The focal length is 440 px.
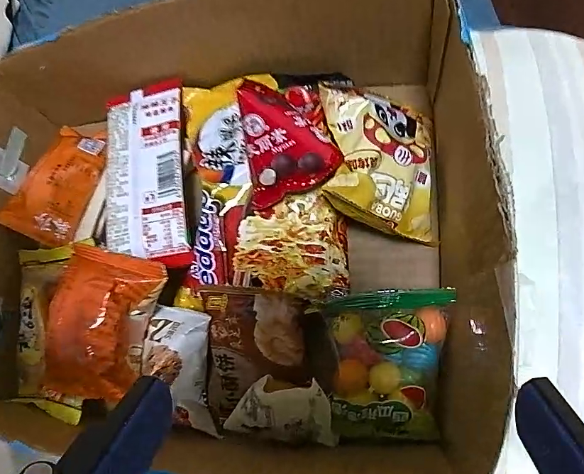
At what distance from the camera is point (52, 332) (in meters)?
0.212

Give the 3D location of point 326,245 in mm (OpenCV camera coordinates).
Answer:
(18, 5, 235)

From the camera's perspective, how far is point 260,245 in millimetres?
241

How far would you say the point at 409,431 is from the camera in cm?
20.9

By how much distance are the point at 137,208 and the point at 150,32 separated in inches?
4.46

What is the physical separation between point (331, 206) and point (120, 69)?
0.184 meters

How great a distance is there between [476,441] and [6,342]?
329 mm

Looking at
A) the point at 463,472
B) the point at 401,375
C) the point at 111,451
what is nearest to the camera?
the point at 111,451

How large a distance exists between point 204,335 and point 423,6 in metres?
0.221

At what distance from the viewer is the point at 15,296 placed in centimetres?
30.1

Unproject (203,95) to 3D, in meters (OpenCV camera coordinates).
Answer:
(-0.064, -0.099, 0.294)

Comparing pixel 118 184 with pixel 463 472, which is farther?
pixel 118 184

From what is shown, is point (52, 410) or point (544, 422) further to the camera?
point (52, 410)

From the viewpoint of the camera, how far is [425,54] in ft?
0.832

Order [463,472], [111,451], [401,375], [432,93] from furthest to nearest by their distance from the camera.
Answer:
[432,93]
[401,375]
[463,472]
[111,451]

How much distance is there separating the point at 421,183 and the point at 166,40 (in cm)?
18.3

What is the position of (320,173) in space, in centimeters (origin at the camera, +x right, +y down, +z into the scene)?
(1.4, -3.2, 22.0)

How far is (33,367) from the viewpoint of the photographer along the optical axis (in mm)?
245

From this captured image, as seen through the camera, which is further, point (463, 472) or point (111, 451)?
point (463, 472)

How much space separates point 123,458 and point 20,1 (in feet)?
4.855

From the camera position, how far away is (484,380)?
157 mm

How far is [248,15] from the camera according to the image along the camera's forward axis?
235mm

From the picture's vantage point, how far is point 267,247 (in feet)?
0.788
